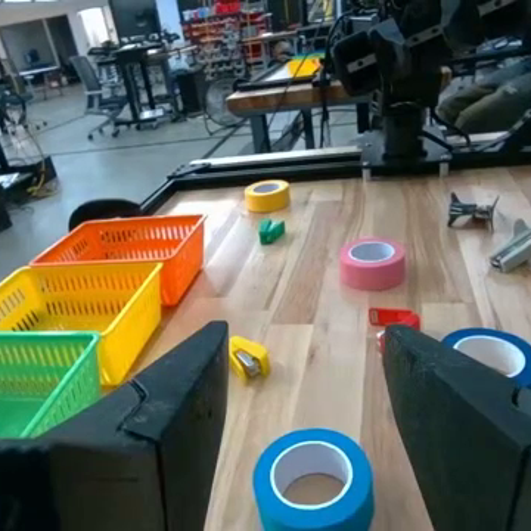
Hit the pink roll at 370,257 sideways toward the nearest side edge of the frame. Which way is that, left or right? right
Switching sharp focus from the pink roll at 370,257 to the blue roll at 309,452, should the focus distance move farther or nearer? nearer
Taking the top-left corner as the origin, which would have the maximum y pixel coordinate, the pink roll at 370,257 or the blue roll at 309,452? the blue roll
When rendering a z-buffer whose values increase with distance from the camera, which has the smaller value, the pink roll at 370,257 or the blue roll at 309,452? the blue roll
